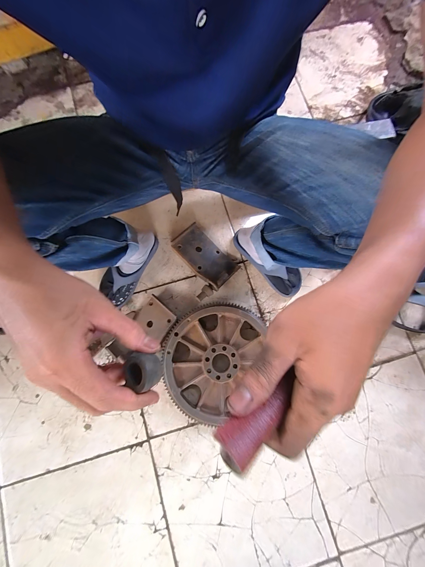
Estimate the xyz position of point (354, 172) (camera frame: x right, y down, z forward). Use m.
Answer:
(0.166, -0.130, 0.245)

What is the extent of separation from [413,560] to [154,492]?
67.9 cm

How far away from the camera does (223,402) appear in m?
0.56

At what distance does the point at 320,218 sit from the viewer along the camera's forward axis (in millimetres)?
282

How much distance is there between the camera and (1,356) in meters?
0.61

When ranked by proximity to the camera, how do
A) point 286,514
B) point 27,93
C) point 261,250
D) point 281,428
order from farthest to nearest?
point 27,93 > point 286,514 > point 261,250 > point 281,428

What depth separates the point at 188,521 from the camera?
0.54 meters

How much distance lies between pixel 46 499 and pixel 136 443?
252 mm

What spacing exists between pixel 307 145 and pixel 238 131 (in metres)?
0.13

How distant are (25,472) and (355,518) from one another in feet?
2.86

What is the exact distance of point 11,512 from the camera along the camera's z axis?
53.4 cm

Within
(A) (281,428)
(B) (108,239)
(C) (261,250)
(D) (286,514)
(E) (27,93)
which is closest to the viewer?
(A) (281,428)

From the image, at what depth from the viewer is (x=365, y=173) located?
0.24 metres

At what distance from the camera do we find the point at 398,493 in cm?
55.4

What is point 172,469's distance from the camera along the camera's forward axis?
0.56 meters

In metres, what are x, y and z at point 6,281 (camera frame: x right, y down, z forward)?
(-0.141, -0.001, 0.143)

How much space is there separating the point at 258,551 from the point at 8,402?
76.9cm

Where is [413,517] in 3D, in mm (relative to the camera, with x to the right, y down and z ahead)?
(528, 614, 551)

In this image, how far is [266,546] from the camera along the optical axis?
1.751ft

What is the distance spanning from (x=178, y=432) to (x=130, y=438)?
0.435 feet

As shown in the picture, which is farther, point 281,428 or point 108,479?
point 108,479

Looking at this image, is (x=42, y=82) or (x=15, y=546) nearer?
(x=15, y=546)
